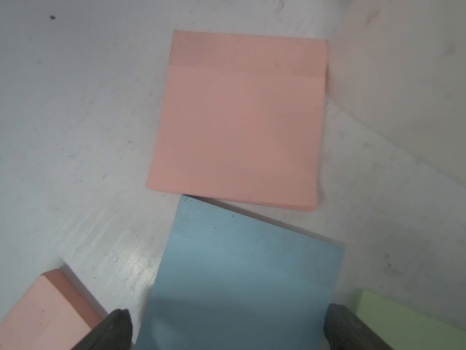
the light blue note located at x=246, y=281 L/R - right
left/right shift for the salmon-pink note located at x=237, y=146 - right: 0.9 centimetres
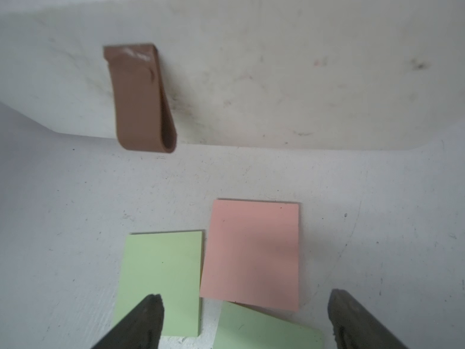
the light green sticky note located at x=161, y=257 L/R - left
